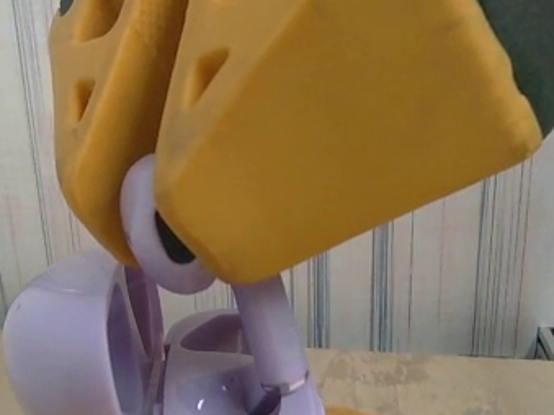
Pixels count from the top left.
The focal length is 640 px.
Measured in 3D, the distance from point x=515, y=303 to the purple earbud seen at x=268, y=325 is 72.8 cm.
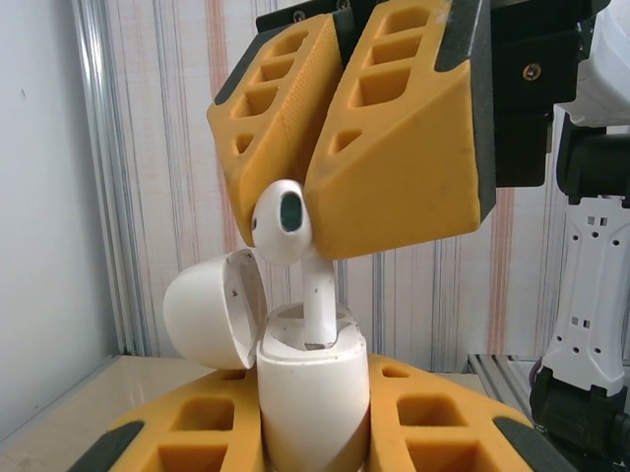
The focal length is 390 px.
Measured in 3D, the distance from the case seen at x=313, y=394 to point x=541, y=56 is 10.8 cm.
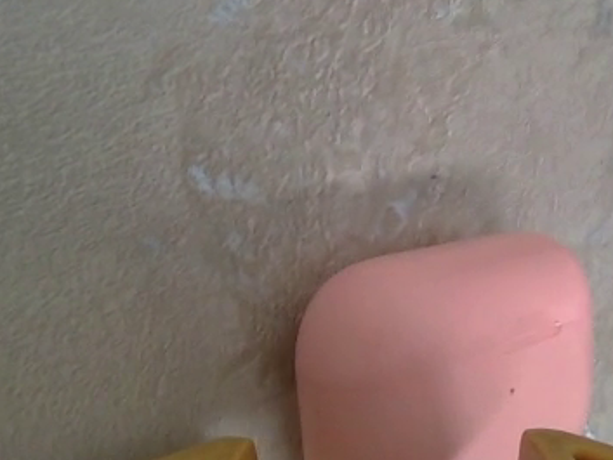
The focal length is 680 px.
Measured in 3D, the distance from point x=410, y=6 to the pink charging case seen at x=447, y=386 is 6.6 cm.
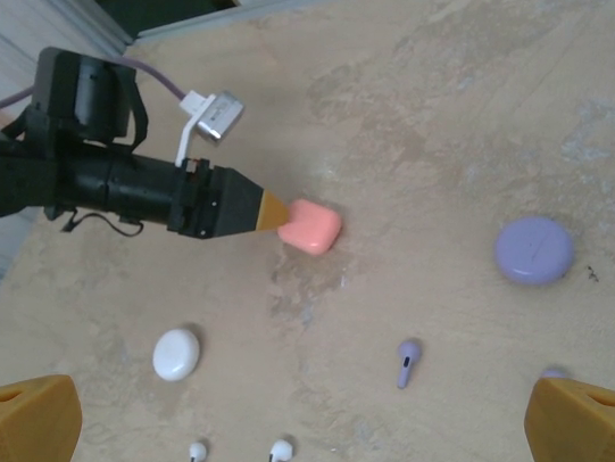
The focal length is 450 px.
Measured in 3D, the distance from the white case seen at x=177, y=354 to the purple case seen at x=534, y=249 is 31.7 cm.
